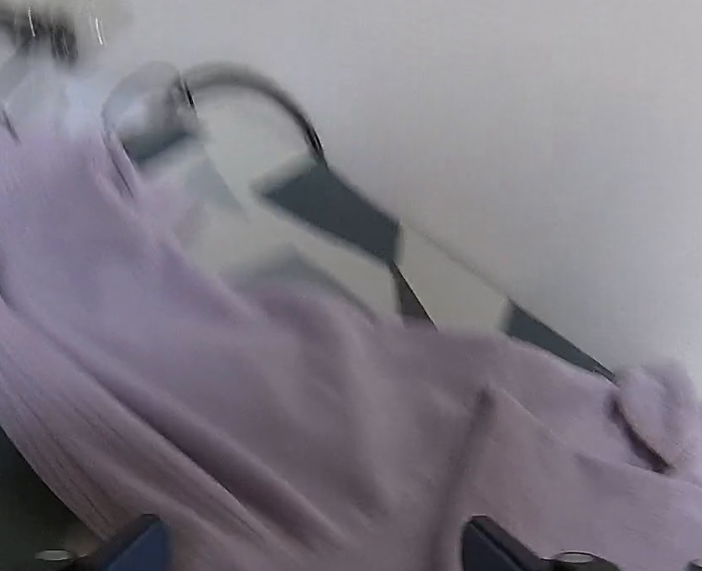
### Checking: how far is the lilac garment at <228, 394> from my camera right now?
25.9 centimetres

### camera to point <591, 347> distance pls
42.4 centimetres

### How far does the camera sit from point <642, 287>?
39.8 centimetres

### Ranking point <559, 5> and point <680, 455> by distance from the camera, which comes out farther?
point <559, 5>

